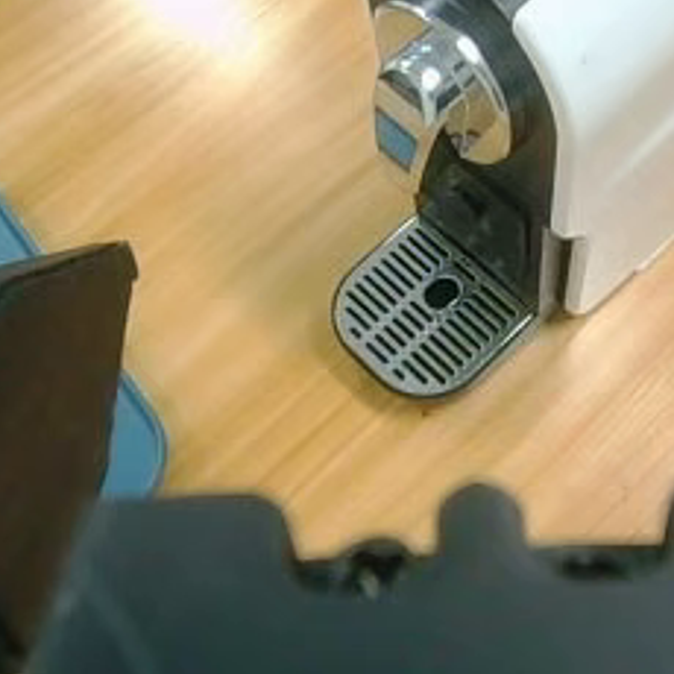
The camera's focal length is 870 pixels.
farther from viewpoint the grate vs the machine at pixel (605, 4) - The grate
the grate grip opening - 8 centimeters
